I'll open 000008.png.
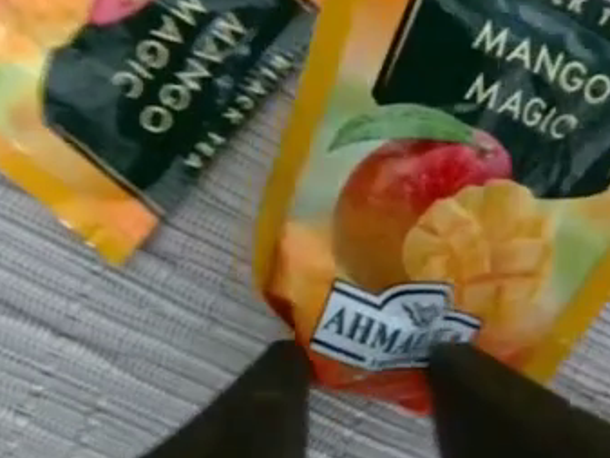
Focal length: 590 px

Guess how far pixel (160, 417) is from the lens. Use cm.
9.3 cm
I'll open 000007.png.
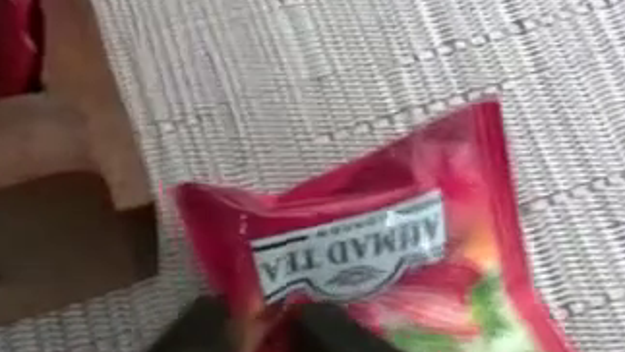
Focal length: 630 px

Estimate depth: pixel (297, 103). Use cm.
16.5 cm
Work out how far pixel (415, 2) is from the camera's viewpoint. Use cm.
18.0 cm
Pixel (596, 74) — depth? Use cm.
18.7 cm
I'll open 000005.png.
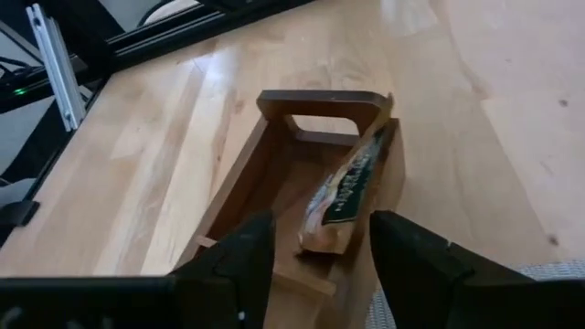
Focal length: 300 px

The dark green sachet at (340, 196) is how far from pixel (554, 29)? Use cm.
20.3 cm
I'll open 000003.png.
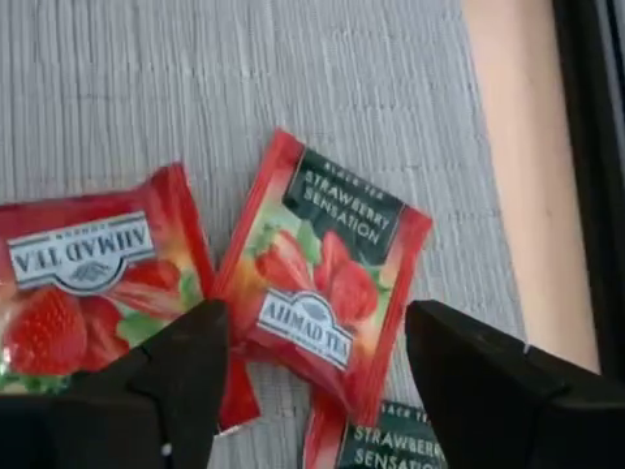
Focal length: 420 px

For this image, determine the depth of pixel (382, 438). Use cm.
13.3 cm
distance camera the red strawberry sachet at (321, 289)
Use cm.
12.9 cm
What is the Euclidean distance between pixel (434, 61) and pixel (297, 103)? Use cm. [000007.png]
3.9 cm
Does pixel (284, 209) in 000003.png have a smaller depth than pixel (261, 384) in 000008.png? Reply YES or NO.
NO
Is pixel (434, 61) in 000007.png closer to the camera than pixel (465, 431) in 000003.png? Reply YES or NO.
NO
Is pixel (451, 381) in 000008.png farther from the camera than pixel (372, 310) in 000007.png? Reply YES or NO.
NO
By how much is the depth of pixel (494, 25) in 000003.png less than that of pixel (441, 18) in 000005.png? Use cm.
3.8 cm
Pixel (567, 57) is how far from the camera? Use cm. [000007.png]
18.6 cm
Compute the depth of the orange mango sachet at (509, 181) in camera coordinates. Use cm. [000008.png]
8.5 cm
